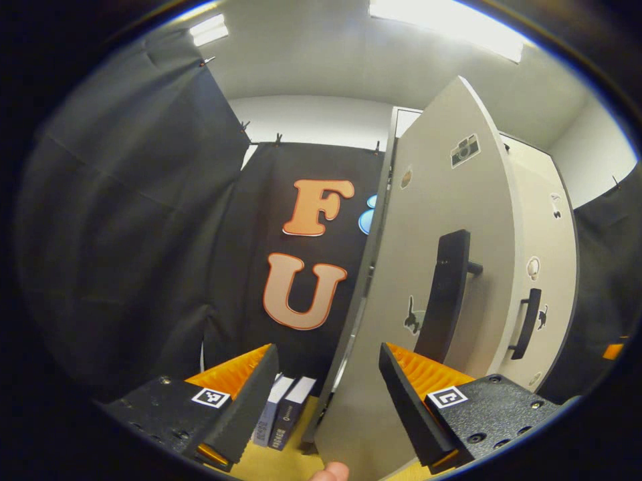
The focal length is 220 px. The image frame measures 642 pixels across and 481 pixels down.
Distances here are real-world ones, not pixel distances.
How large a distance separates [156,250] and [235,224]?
1.328ft

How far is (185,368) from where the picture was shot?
56.5 cm

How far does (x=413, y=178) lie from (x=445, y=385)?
304 millimetres

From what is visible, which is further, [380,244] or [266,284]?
[266,284]

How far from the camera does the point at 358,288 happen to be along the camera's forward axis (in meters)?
0.331

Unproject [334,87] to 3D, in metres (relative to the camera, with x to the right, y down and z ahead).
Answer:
(0.106, -1.777, 1.639)

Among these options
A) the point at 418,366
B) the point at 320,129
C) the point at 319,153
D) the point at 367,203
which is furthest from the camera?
the point at 320,129

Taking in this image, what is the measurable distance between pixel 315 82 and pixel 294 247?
203.4 cm

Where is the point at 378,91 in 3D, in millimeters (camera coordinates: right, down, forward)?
(539, -1690, 1567)

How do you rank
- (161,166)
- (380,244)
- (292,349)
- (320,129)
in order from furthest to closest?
1. (320,129)
2. (292,349)
3. (161,166)
4. (380,244)

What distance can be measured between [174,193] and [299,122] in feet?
4.854

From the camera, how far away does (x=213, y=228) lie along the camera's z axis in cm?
79.2

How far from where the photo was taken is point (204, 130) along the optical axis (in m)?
0.631

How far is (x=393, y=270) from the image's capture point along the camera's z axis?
27.3 centimetres

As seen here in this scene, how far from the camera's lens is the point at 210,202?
30.37 inches

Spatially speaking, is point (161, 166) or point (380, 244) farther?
point (161, 166)

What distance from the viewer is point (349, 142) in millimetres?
994

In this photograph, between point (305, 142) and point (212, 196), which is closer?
point (212, 196)

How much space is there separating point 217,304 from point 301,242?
45.6 cm

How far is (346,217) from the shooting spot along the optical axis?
33.10 inches

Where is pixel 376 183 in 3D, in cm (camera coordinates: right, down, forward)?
(24.0, -28.3, 87.6)

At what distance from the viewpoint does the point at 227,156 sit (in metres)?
0.839

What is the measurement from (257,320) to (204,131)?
877 mm
